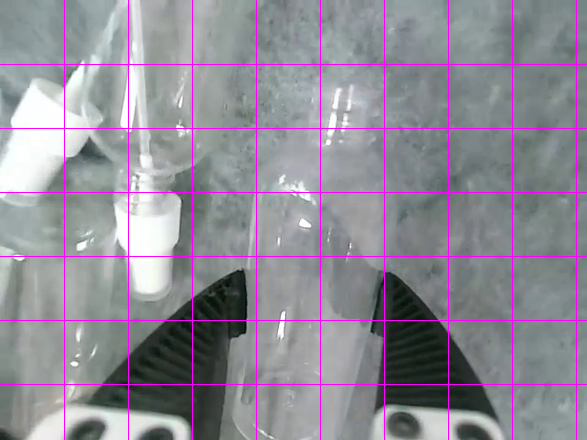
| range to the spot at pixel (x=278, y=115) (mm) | 156 |
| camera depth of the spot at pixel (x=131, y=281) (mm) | 165 |
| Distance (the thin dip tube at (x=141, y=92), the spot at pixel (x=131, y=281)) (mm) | 73 |
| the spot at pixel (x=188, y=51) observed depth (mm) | 147 |
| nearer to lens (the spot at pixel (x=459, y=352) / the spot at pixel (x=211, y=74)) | spot at pixel (x=459, y=352) |
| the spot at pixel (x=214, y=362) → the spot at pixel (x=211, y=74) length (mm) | 102 |
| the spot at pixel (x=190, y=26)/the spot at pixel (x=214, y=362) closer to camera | spot at pixel (x=214, y=362) |
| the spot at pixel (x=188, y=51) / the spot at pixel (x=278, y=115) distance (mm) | 38 |
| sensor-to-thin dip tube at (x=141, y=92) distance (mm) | 150 |
